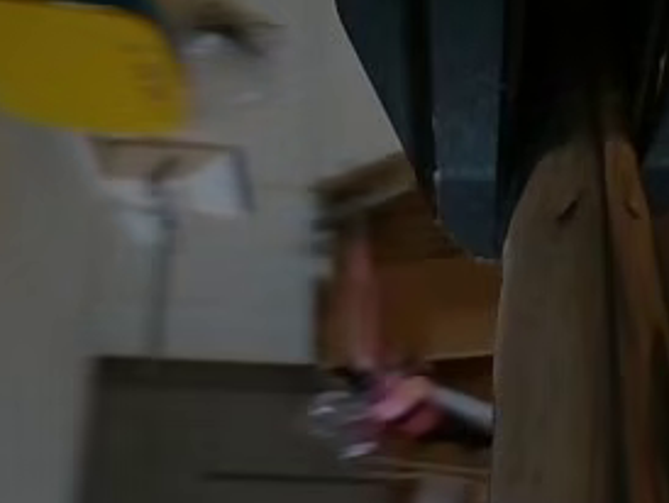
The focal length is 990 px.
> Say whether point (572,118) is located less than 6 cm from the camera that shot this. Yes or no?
No
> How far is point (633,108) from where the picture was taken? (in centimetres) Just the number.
7.6
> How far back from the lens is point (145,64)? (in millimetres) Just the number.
997
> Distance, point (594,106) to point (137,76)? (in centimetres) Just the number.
98.1
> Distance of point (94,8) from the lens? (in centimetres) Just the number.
94.2
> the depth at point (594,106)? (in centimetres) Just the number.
7.3
